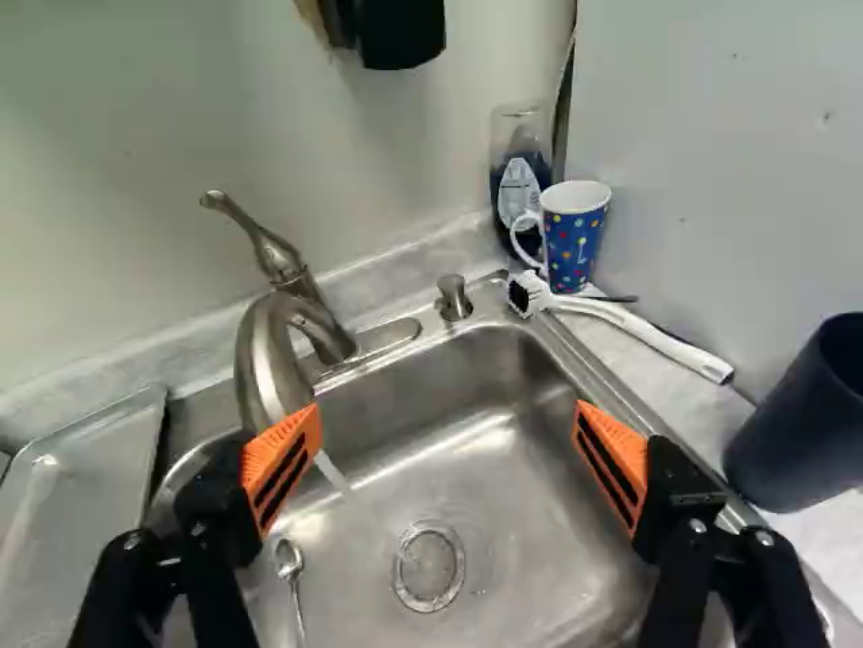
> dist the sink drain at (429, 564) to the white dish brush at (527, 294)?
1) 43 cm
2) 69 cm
1)
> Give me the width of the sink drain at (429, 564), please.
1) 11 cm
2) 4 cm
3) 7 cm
1)
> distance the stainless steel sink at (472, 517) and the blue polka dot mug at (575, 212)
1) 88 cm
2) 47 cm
2)
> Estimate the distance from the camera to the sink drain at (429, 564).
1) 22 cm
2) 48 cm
2)
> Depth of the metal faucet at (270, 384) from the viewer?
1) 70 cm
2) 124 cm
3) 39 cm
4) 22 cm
4)
